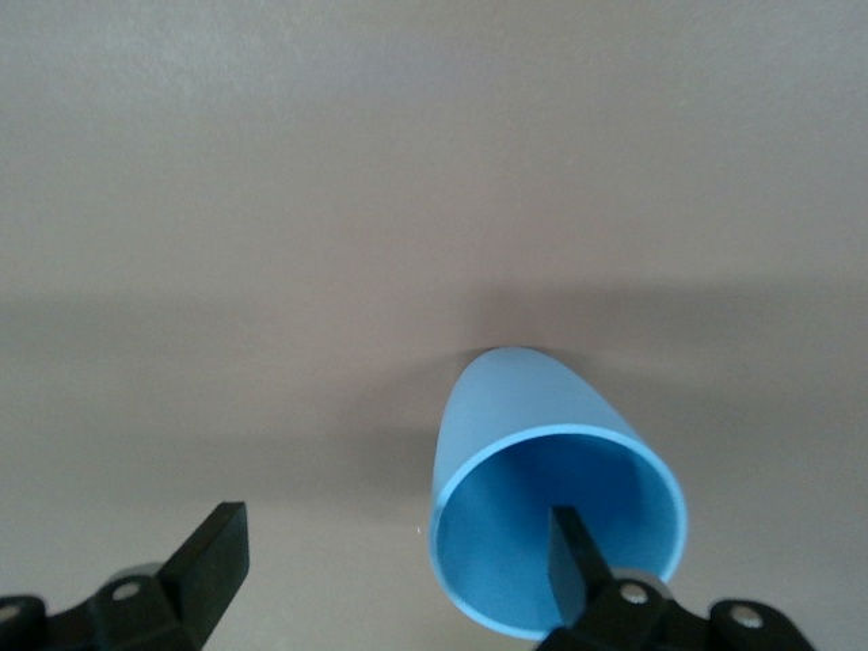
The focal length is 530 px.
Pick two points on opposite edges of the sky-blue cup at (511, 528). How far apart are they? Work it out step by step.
Actual size ≈ 7.6 cm
Endpoints: (447, 593), (622, 418)
Apparent size = √((622 - 447)² + (593 - 418)²) = 247 px
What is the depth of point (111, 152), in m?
0.227
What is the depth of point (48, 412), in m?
0.266
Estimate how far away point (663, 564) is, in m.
0.159
